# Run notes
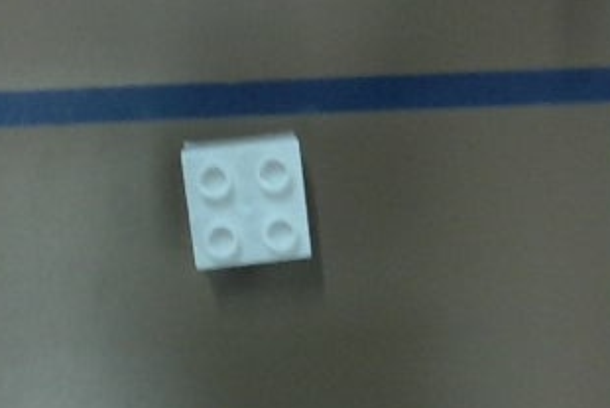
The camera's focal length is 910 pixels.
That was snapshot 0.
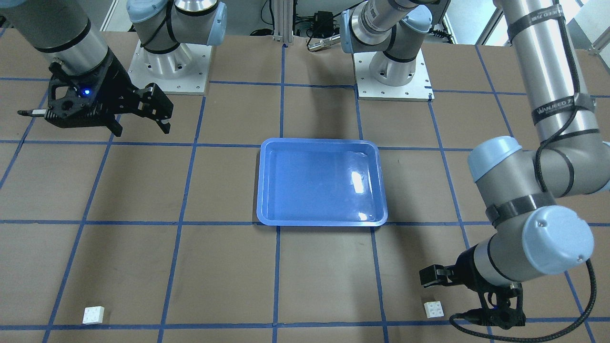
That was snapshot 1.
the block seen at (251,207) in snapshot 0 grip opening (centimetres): 3.3
